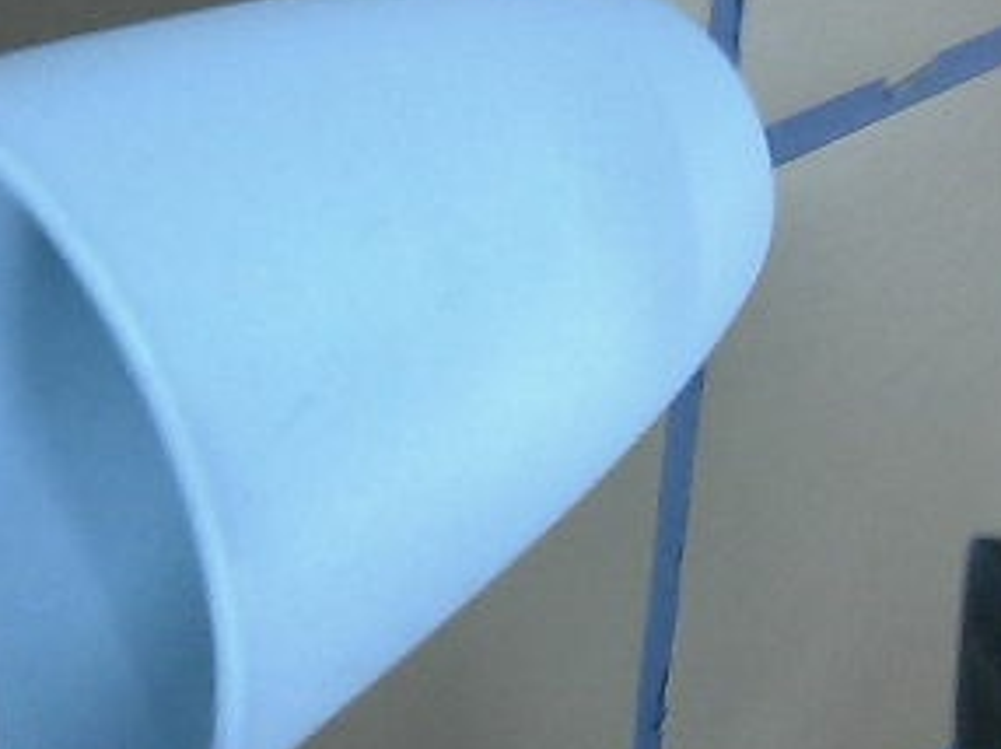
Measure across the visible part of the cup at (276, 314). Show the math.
Physical size ~ 7.2 cm
Endpoints: (46, 45), (496, 572)
Apparent size = sqrt((496 - 46)**2 + (572 - 45)**2) = 693 px
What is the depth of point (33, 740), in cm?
17.9
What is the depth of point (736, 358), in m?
0.330
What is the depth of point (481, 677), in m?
0.310
